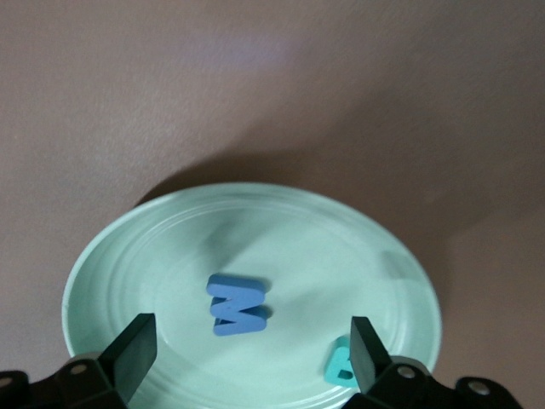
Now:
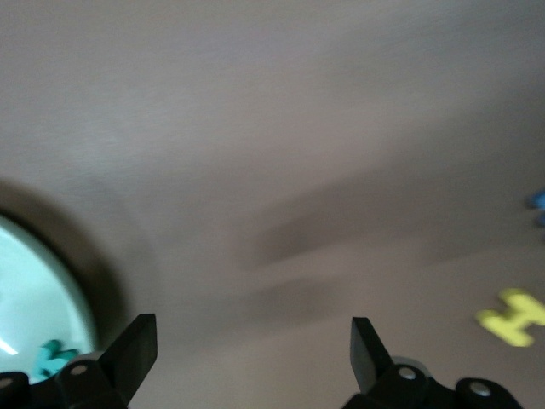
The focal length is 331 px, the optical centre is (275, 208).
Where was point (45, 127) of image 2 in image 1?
[342, 51]
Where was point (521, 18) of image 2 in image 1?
out of view
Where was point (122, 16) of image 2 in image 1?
out of view
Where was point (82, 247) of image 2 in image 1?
[387, 211]
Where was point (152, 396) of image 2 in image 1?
[461, 370]
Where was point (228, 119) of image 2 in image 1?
out of view
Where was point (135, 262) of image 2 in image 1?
[461, 209]
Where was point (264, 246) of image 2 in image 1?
out of view
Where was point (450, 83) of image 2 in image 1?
out of view
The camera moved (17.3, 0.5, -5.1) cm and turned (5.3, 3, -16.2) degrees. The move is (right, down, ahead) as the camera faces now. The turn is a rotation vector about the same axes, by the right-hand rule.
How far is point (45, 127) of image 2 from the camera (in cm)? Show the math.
Match in image 1: (342, 51)
Lens distortion: small
With the camera's turn undone = (342, 51) rotated by (-5.3, -3, 16.2) degrees = (357, 109)
Shift in x = 357 - 45 = 312 px
Pixels from centre = 357 - 275 = 82 px
Depth = (focal length * move right - pixels from centre * move ahead) / shift = (331 * 17.3 - 82 * (-5.1)) / 312 = (5726.3 - (-418.2)) / 312 = 6144.5 / 312 = 19.7 cm
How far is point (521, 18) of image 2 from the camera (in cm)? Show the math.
Match in image 1: out of view, so can't triangulate
Depth by eye: about 15.7 cm
